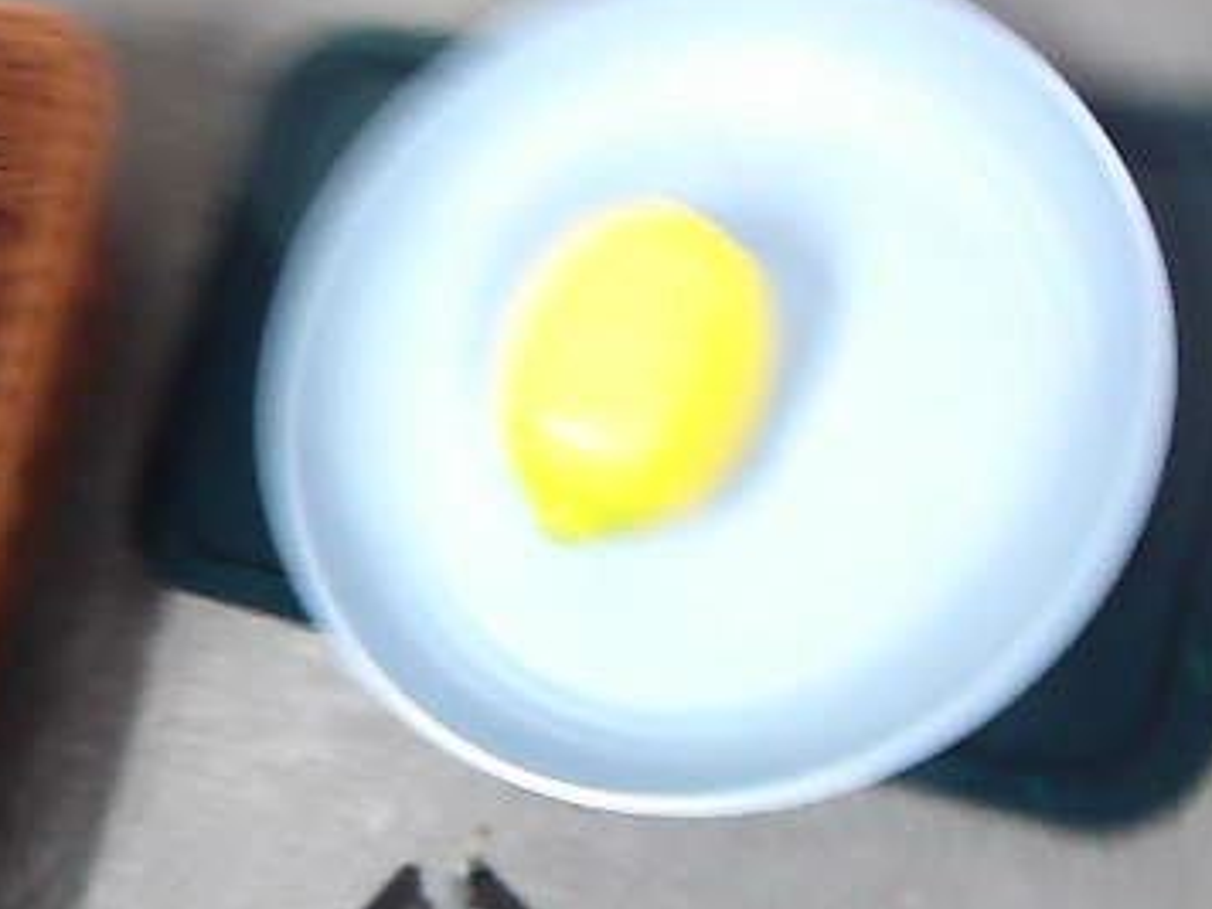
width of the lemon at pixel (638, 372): 2.3 in
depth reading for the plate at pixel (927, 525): 13.1 in
